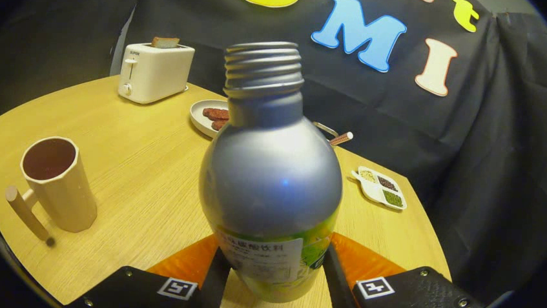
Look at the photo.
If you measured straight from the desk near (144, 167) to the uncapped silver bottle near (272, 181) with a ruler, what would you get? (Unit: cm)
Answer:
30 cm
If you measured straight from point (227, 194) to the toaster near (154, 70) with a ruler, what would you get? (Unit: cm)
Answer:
51 cm
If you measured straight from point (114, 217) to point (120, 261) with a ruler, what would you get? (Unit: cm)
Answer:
7 cm
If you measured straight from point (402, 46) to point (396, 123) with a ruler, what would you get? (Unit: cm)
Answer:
35 cm
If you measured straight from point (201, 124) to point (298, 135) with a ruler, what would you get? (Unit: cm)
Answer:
38 cm
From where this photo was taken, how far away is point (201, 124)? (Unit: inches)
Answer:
17 in
